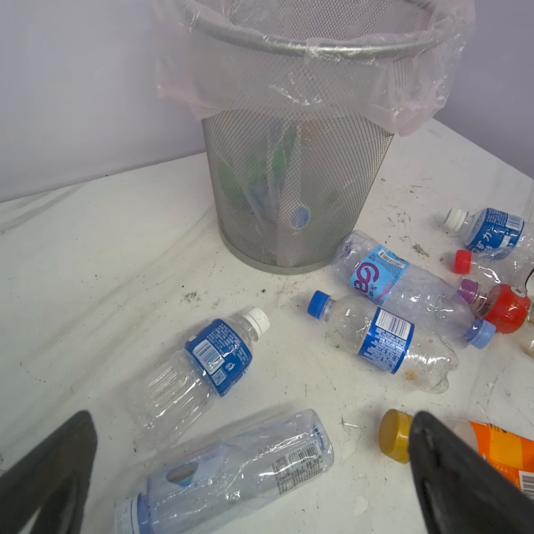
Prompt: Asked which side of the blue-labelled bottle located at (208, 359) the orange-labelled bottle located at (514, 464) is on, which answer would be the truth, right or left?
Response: right

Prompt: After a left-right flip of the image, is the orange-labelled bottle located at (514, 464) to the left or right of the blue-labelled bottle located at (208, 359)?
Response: left

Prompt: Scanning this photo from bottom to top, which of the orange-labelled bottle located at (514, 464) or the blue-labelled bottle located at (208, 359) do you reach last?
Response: the blue-labelled bottle

